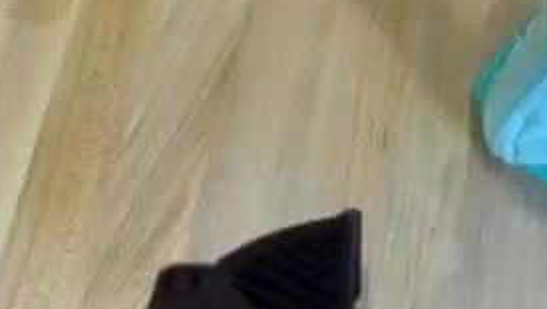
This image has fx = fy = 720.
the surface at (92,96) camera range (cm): 38.4
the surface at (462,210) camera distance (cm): 31.5
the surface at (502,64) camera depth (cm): 29.9
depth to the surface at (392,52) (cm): 35.0
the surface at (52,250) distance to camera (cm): 36.0
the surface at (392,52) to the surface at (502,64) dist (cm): 6.5
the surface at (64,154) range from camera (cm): 37.6
